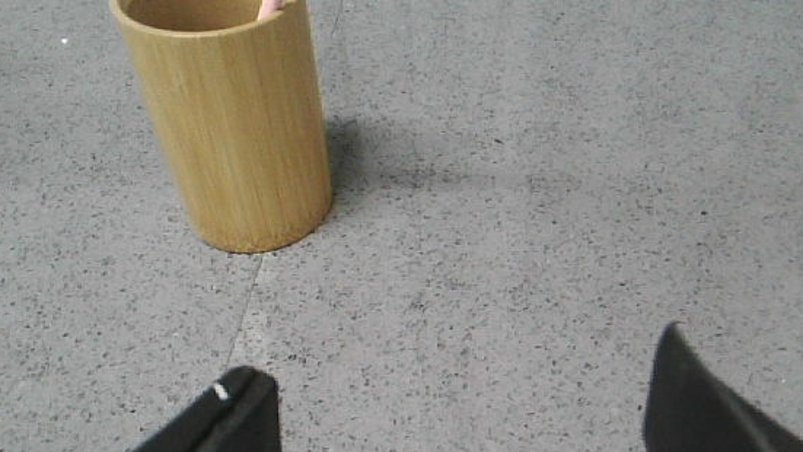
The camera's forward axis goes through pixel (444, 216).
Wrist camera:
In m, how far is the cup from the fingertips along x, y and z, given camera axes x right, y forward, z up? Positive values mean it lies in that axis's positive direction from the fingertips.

-0.094, 0.189, 0.086

